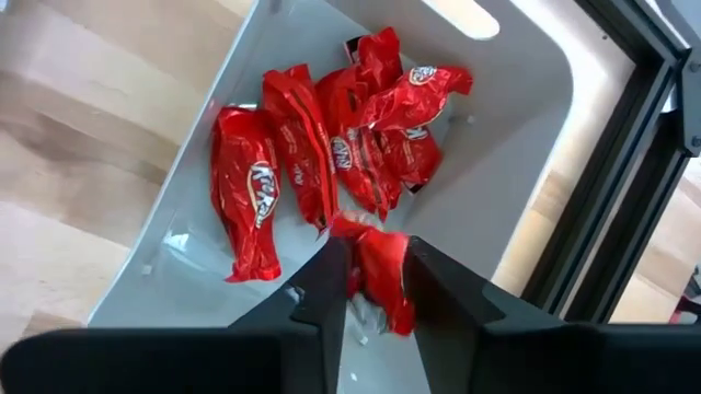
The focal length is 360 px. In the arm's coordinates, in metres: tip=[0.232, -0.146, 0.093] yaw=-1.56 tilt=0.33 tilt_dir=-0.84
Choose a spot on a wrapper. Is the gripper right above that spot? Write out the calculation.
Wrapper: pixel (386, 298)
Where the gripper would land: (384, 255)
Offset right in the picture ≈ -0.005 m
Offset up in the picture ≈ -0.007 m
Picture right, in the arm's axes = (cos(yaw), sin(yaw)) = (cos(-1.56), sin(-1.56)) = (0.011, -1.000)
Picture up, in the arm's axes = (-sin(yaw), cos(yaw)) = (1.000, 0.011)
Move = offset right · picture right + offset up · picture up = -0.005 · (0.011, -1.000) + (-0.007) · (1.000, 0.011) = (-0.007, 0.005) m
Goal = tip + move = (0.232, -0.146) + (-0.007, 0.005) = (0.225, -0.141) m
Distance to move = √((-0.007)² + 0.005²) = 0.009 m
Lined up (within 0.02 m)? 0.009 < 0.02, so yes
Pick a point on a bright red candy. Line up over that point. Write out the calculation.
Bright red candy: pixel (381, 271)
Where the gripper would land: (384, 255)
Offset right in the picture ≈ -0.005 m
Offset up in the picture ≈ -0.001 m
Picture right, in the arm's axes = (cos(yaw), sin(yaw)) = (cos(-1.56), sin(-1.56)) = (0.011, -1.000)
Picture up, in the arm's axes = (-sin(yaw), cos(yaw)) = (1.000, 0.011)
Move = offset right · picture right + offset up · picture up = -0.005 · (0.011, -1.000) + (-0.001) · (1.000, 0.011) = (-0.001, 0.005) m
Goal = tip + move = (0.232, -0.146) + (-0.001, 0.005) = (0.231, -0.141) m
Distance to move = √((-0.001)² + 0.005²) = 0.005 m
Lined up to begin with (within 0.02 m)? 0.005 < 0.02, so yes
